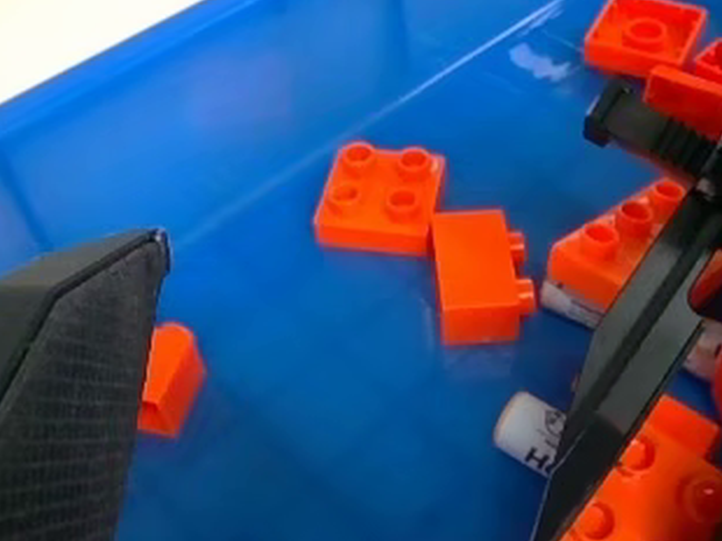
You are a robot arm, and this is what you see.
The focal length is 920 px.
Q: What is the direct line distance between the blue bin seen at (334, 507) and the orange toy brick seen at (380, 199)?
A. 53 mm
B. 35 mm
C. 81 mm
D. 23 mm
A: C
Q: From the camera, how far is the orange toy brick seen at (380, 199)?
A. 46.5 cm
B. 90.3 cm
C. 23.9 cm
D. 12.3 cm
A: C
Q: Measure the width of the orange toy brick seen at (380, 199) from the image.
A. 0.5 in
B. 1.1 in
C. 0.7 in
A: B
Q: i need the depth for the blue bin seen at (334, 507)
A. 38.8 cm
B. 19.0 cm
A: B
